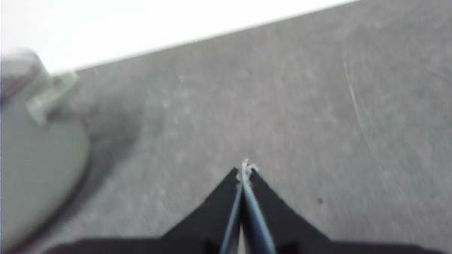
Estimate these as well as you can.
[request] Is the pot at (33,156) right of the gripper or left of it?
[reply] left
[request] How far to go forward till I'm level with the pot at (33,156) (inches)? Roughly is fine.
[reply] 7
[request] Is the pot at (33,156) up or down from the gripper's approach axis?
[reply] down
